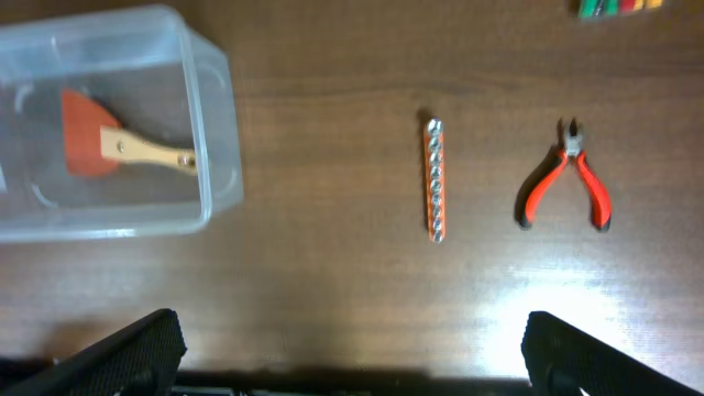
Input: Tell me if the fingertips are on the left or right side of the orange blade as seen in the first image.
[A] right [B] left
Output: A
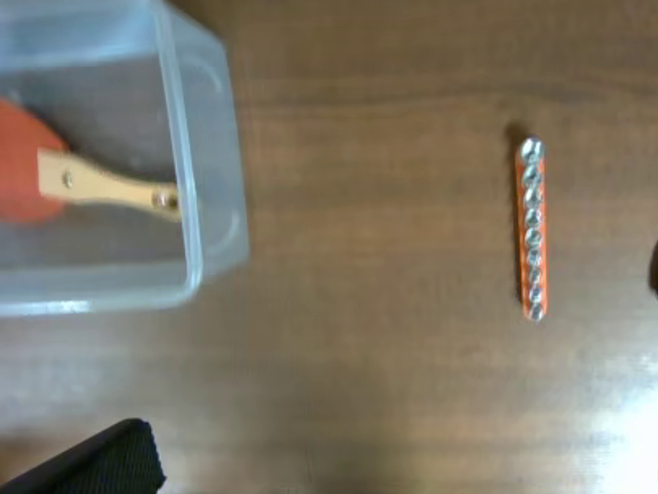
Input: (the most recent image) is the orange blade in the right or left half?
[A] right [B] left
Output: B
